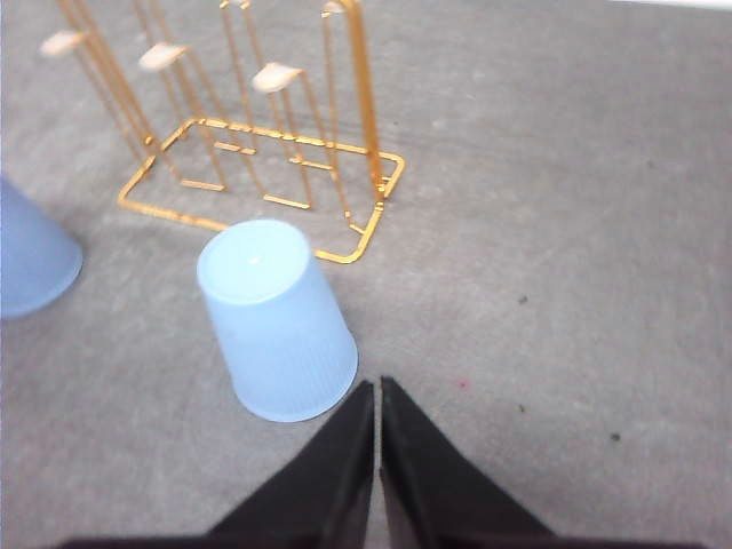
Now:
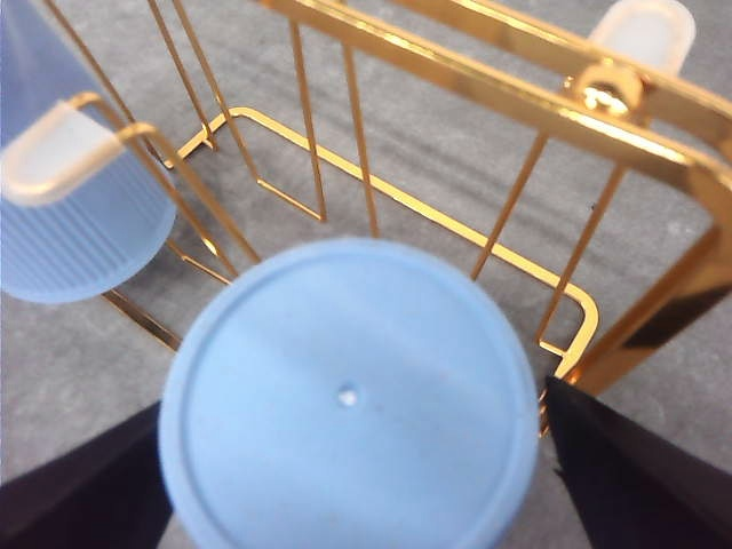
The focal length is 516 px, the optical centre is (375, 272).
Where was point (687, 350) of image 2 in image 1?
[448, 166]
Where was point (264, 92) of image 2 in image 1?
[211, 109]
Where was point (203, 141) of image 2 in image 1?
[180, 135]
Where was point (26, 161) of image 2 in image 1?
[154, 55]
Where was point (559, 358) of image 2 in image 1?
[389, 181]
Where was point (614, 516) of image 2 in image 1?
on the gripper
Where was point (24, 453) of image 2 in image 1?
[112, 278]
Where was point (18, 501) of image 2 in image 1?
on the gripper
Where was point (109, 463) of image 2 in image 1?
on the gripper
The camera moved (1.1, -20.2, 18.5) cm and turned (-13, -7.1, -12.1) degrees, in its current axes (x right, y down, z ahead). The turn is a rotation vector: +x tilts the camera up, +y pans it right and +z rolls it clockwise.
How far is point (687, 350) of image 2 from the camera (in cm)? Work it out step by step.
Match in image 1: (448, 166)
Lens distortion: small
Without the rotation = (448, 166) rotated by (13, 7.1, 12.1) degrees = (559, 59)
Disparity in y = 59 − 350 = -291 px
Pixels from centre = 59 − 272 = -213 px
Depth = (focal length × move down − pixels from centre × move ahead) ÷ disparity = (516 × (-20.2) − (-213) × 18.5) ÷ (-291) = (-10423.2 − (-3940.5)) ÷ (-291) = -6482.7 ÷ (-291) = 22.3 cm
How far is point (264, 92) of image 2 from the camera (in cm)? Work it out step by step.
Match in image 1: (211, 109)
Lens distortion: small
Without the rotation = (211, 109) rotated by (13, 7.1, 12.1) degrees = (318, -53)
Disparity in y = -53 − 92 = -145 px
Pixels from centre = -53 − 272 = -325 px
Depth = (focal length × move down − pixels from centre × move ahead) ÷ disparity = (516 × (-20.2) − (-325) × 18.5) ÷ (-145) = (-10423.2 − (-6012.5)) ÷ (-145) = -4410.7 ÷ (-145) = 30.4 cm
